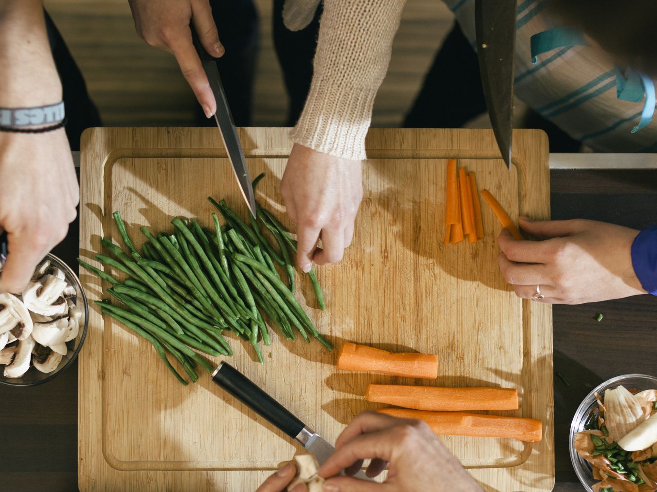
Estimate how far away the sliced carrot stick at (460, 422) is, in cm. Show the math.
Edge pixels: (378, 412), (542, 424)
True span ≈ 15.9 cm
Apparent span = sqrt((542 - 378)^2 + (424 - 412)^2) = 164 px
Focal length ≈ 1050 px
Distance from the camera = focal length * true span / apparent span = 1050 * 15.9 / 164 = 101.8 cm
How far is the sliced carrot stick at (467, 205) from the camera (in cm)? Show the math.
Edge pixels: (461, 167), (471, 242)
True span ≈ 7.4 cm
Apparent span = sqrt((471 - 461)^2 + (242 - 167)^2) = 76 px
Distance from the camera = focal length * true span / apparent span = 1050 * 7.4 / 76 = 102.2 cm
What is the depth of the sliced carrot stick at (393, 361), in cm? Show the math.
Edge pixels: (338, 354), (438, 367)
True span ≈ 9.7 cm
Apparent span = sqrt((438 - 338)^2 + (367 - 354)^2) = 101 px
Distance from the camera = focal length * true span / apparent span = 1050 * 9.7 / 101 = 100.8 cm
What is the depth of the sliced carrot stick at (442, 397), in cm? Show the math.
Edge pixels: (366, 396), (518, 400)
True span ≈ 14.8 cm
Apparent span = sqrt((518 - 366)^2 + (400 - 396)^2) = 152 px
Distance from the camera = focal length * true span / apparent span = 1050 * 14.8 / 152 = 102.2 cm
